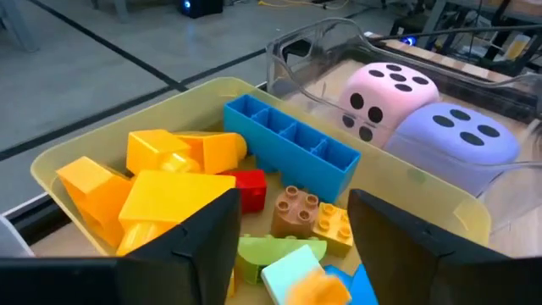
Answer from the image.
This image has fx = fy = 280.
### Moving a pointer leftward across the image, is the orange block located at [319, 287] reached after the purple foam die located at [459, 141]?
Yes.

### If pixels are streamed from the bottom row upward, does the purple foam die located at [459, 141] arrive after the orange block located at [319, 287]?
Yes.

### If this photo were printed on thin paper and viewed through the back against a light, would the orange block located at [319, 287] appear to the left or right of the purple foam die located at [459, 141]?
Right.

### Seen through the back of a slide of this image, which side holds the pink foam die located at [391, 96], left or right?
Left.

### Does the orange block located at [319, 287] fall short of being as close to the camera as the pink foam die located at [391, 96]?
No.

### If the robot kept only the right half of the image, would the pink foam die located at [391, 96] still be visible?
Yes.

